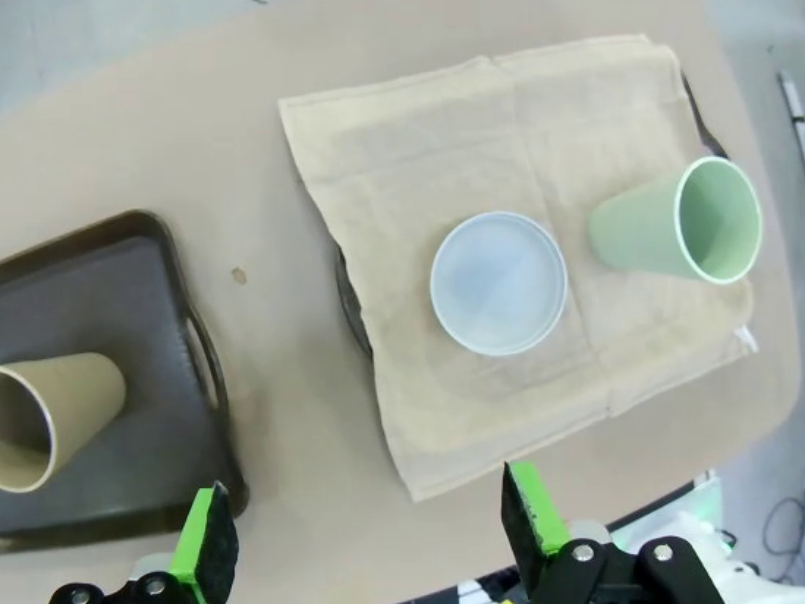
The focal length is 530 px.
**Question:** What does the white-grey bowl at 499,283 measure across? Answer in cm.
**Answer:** ~11.8 cm.

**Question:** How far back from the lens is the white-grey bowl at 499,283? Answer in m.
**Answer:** ~0.440 m.

